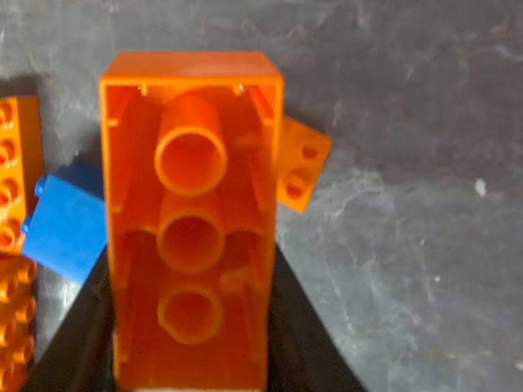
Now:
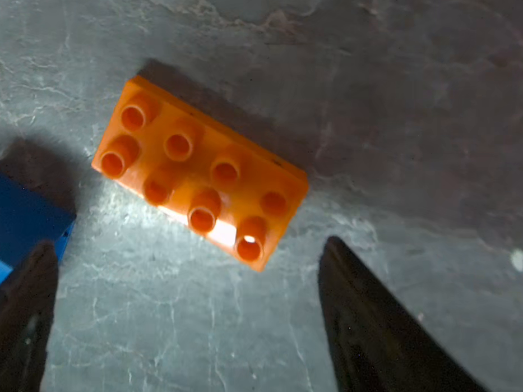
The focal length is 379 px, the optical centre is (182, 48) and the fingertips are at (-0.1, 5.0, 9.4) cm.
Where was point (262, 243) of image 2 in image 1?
[303, 186]
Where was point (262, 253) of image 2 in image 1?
[305, 191]
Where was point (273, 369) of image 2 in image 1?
[317, 308]
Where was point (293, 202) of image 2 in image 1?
[322, 154]
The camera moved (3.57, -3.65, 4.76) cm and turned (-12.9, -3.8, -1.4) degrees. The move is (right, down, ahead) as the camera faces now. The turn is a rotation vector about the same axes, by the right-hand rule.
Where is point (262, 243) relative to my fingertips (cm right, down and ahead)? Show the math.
In image 1: (303, 186)
Lens distortion: small
Corrected for the turn = (303, 186) rotated by (12.9, 3.8, 1.4) degrees = (322, 100)
Disparity in y = 100 - 243 = -143 px
Pixels from centre = 100 - 48 = 52 px
Depth = (focal length * move down - pixels from centre * move ahead) / disparity = (379 * (-3.65) - 52 * 4.76) / (-143) = (-1383.35 - 247.52) / (-143) = -1630.87 / (-143) = 11.4 cm
Right of the camera ≈ 2.4 cm
Down from the camera ≈ 5.5 cm
From the fingertips = (right, down, depth) - fingertips = (2.4, 5.5, 11.4) - (-0.1, 5.0, 9.4) = (2.5, 0.5, 2.0) cm
Would closing now pinch that exact spot? no
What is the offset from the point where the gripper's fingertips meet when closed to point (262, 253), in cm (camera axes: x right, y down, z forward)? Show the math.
In image 1: (305, 191)
Lens distortion: small
Corrected for the turn = (305, 191) rotated by (12.9, 3.8, 1.4) degrees = (323, 105)
Disparity in y = 105 - 253 = -148 px
Pixels from centre = 105 - 48 = 57 px
Depth = (focal length * move down - pixels from centre * move ahead) / disparity = (379 * (-3.65) - 57 * 4.76) / (-148) = (-1383.35 - 271.32) / (-148) = -1654.67 / (-148) = 11.2 cm
Right of the camera ≈ 2.3 cm
Down from the camera ≈ 5.7 cm
From the fingertips = (right, down, depth) - fingertips = (2.3, 5.7, 11.2) - (-0.1, 5.0, 9.4) = (2.4, 0.7, 1.8) cm
Would closing now pinch that exact spot? maybe
